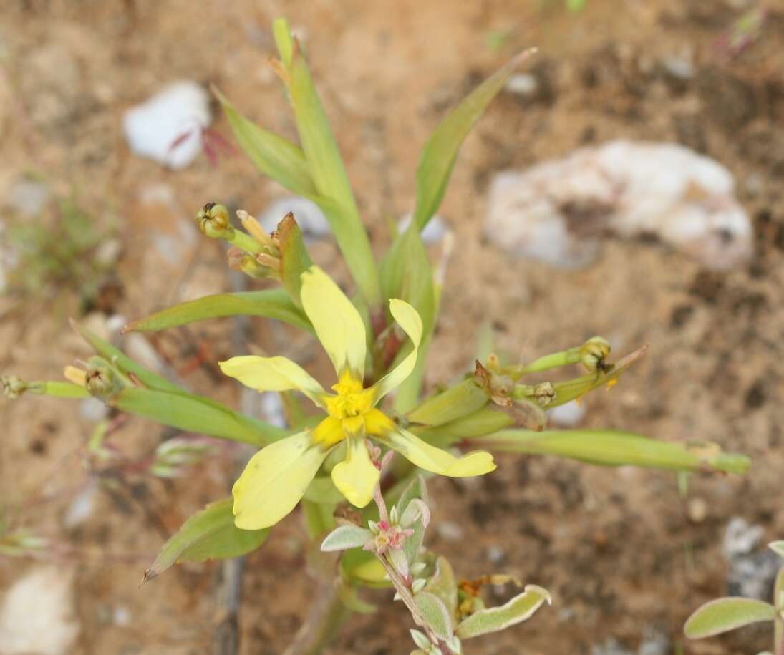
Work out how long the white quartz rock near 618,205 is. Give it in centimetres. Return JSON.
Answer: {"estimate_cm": 6.0}
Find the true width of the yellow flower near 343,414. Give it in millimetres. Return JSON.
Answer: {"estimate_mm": 43}
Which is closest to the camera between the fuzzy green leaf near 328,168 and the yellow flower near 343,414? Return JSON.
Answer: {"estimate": "yellow flower"}
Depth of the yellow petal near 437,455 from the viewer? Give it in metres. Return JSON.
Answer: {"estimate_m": 0.184}
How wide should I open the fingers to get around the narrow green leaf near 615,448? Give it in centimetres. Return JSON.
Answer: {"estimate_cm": 0.6}
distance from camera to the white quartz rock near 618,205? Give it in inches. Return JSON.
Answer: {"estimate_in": 11.6}
